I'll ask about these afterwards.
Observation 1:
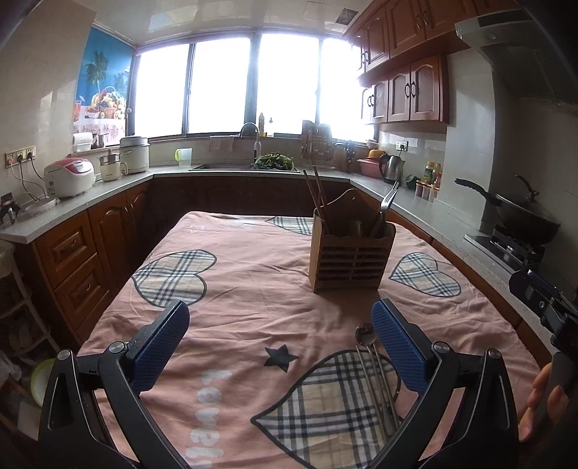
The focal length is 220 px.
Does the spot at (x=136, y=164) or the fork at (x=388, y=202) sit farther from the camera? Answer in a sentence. Checking the spot at (x=136, y=164) against the fork at (x=388, y=202), the farther from the camera turns out to be the spot at (x=136, y=164).
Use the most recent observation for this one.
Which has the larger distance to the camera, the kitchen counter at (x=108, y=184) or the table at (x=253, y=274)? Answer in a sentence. In terms of distance to the camera, between the kitchen counter at (x=108, y=184) and the table at (x=253, y=274) the larger belongs to the kitchen counter.
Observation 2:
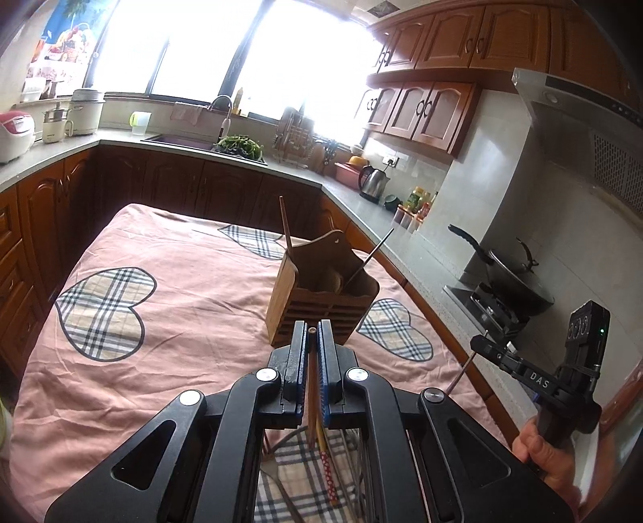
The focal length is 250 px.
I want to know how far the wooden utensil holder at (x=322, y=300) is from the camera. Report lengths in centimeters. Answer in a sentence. From the viewpoint of this photo, the wooden utensil holder at (x=322, y=300) is 35.8 centimeters away.
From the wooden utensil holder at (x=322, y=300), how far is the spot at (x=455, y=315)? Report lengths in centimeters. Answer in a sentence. The actual distance between the wooden utensil holder at (x=322, y=300) and the spot at (x=455, y=315) is close to 46.0 centimeters.
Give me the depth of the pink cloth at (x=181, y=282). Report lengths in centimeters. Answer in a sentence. The camera sees the pink cloth at (x=181, y=282) at a depth of 41.4 centimeters.
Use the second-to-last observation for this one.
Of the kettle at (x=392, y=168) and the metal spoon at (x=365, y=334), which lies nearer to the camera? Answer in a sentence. For the kettle at (x=392, y=168) versus the metal spoon at (x=365, y=334), closer to the camera is the metal spoon.
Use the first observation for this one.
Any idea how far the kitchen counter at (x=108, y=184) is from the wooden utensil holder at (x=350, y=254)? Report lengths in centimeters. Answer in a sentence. The 3D distance between the kitchen counter at (x=108, y=184) and the wooden utensil holder at (x=350, y=254) comes to 145.9 centimeters.
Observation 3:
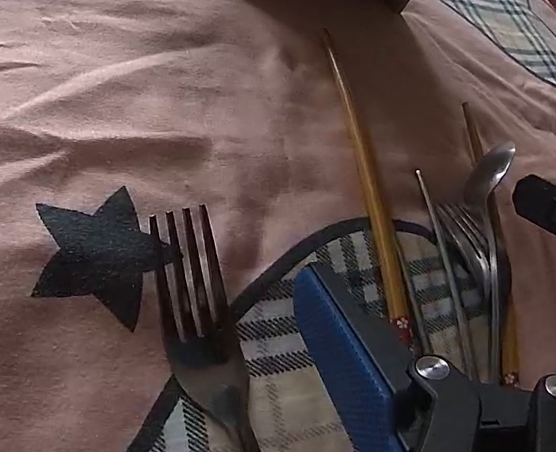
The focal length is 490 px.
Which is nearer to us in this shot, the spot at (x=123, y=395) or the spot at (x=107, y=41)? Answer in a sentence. Looking at the spot at (x=123, y=395) and the spot at (x=107, y=41), what sits nearer the lens is the spot at (x=123, y=395).
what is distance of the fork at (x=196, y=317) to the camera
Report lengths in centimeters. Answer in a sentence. From where the picture was taken, the fork at (x=196, y=317) is about 14.8 centimeters away.
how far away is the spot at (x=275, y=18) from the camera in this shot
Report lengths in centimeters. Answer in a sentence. The spot at (x=275, y=18) has a depth from the camera of 23.6 centimeters.
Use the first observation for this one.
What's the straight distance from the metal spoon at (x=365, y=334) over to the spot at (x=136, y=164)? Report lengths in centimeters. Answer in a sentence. The 3D distance between the metal spoon at (x=365, y=334) and the spot at (x=136, y=164) comes to 181.1 centimeters.
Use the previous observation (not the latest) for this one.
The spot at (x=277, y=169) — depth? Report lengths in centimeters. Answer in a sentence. The spot at (x=277, y=169) sits 140.3 centimeters from the camera.
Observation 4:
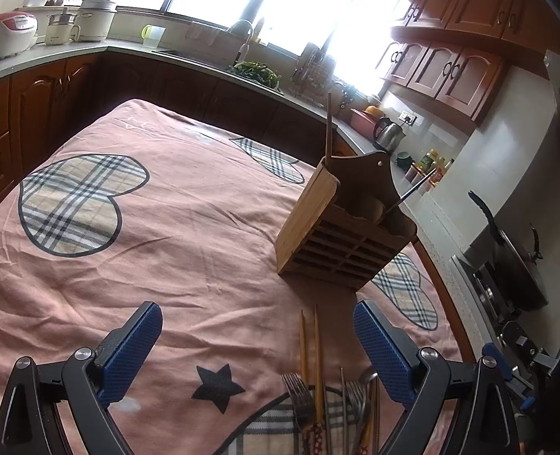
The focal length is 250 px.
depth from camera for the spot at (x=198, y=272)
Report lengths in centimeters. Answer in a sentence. The estimated depth of the spot at (x=198, y=272) from the camera is 25.1 centimeters.
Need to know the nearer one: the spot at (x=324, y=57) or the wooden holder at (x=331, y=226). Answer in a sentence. Of the two, the spot at (x=324, y=57) and the wooden holder at (x=331, y=226), the one nearest the camera is the wooden holder at (x=331, y=226).
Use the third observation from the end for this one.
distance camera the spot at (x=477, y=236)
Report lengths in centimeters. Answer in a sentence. The spot at (x=477, y=236) sits 83.4 centimeters from the camera.
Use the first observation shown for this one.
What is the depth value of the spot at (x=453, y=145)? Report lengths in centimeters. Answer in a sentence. The spot at (x=453, y=145) lies at roughly 79.2 centimeters from the camera.
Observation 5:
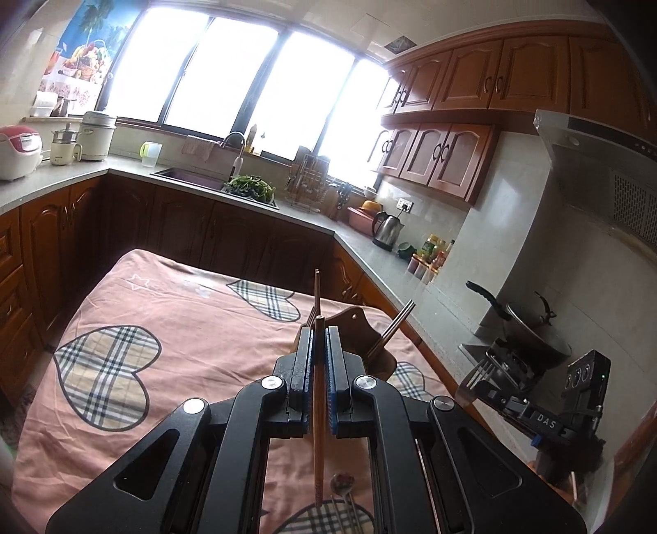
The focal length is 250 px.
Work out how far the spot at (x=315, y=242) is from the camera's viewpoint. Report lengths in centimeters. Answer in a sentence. The camera's distance to the spot at (x=315, y=242) comes out to 152.2 centimeters.
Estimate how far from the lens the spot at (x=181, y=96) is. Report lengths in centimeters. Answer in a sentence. The spot at (x=181, y=96) has a depth from the camera of 149.9 centimeters.
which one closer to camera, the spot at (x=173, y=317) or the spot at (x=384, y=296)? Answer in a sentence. Of the spot at (x=173, y=317) and the spot at (x=384, y=296), the one in front from the camera's view is the spot at (x=173, y=317).
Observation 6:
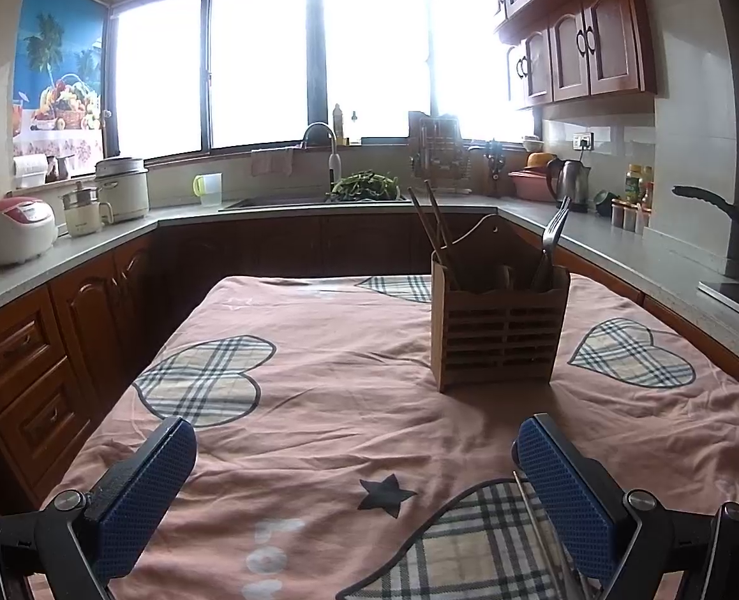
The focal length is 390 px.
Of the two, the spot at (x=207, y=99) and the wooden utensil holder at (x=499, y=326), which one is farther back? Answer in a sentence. Comparing the spot at (x=207, y=99) with the wooden utensil holder at (x=499, y=326), the object at greater depth is the spot at (x=207, y=99).
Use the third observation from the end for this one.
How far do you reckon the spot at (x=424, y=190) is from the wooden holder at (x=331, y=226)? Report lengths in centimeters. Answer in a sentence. The estimated distance from the wooden holder at (x=331, y=226) to the spot at (x=424, y=190) is 108.0 centimeters.
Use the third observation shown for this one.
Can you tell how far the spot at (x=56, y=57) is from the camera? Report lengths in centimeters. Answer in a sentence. Relative to the camera, the spot at (x=56, y=57) sits at a depth of 16.6 centimeters.
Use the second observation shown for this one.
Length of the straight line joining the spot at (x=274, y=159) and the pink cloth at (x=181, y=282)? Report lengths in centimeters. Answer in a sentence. Going straight from the spot at (x=274, y=159) to the pink cloth at (x=181, y=282) covers 153.5 centimeters.
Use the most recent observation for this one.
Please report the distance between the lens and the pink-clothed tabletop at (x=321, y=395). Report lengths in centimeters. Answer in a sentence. Judging by eye, the pink-clothed tabletop at (x=321, y=395) is 41.7 centimeters from the camera.
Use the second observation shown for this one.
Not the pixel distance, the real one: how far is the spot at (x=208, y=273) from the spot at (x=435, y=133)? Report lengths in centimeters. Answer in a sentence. Measured in 3D, the distance from the spot at (x=208, y=273) to the spot at (x=435, y=133) is 121.9 centimeters.
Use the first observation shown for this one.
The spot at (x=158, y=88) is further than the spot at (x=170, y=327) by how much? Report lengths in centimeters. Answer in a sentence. The depth gap between the spot at (x=170, y=327) and the farther spot at (x=158, y=88) is 167.2 centimeters.
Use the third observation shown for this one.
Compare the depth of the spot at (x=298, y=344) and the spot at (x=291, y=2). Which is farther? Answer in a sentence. Of the spot at (x=298, y=344) and the spot at (x=291, y=2), the more remote from the camera is the spot at (x=291, y=2).
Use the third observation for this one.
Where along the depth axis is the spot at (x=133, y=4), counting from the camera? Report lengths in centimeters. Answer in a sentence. Relative to the camera, the spot at (x=133, y=4) sits at a depth of 19.8 centimeters.
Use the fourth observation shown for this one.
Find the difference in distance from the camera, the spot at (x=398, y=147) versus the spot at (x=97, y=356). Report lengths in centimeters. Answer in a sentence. The camera's distance to the spot at (x=398, y=147) is greater than its distance to the spot at (x=97, y=356) by 143.8 centimeters.
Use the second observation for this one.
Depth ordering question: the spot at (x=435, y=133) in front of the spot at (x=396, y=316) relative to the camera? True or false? false
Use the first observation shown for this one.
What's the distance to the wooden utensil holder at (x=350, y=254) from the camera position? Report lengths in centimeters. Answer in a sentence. Measured from the camera, the wooden utensil holder at (x=350, y=254) is 38.5 centimeters away.
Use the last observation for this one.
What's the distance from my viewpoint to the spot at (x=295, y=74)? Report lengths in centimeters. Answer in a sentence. Measured from the camera, the spot at (x=295, y=74) is 200.3 centimeters away.
